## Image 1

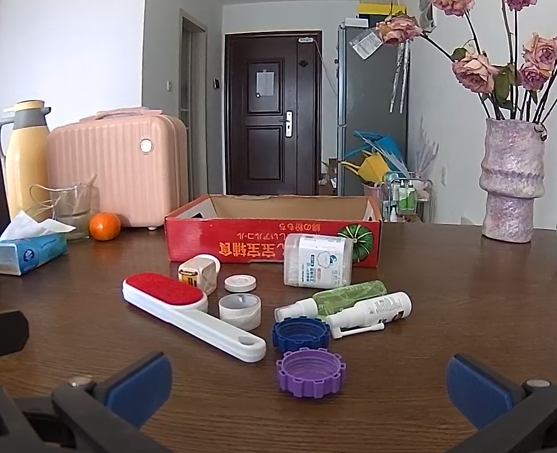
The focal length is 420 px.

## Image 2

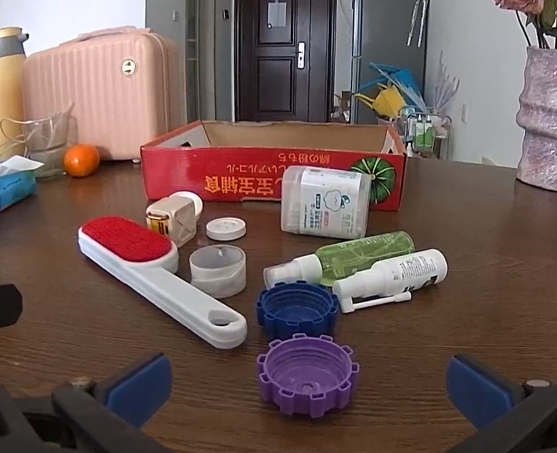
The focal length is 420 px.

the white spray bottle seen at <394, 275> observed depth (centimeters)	30.2
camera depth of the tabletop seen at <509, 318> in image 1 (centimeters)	42.3
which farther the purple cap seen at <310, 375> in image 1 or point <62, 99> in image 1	point <62, 99> in image 1
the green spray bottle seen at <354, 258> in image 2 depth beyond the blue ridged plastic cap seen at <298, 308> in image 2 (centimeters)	4.3
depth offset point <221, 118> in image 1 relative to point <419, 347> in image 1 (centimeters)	452.4
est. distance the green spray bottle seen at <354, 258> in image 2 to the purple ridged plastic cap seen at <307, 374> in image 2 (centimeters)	12.5
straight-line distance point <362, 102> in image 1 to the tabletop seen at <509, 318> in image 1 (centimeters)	300.2
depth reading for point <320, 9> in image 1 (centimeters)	453.7
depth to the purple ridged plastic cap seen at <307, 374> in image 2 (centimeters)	21.9
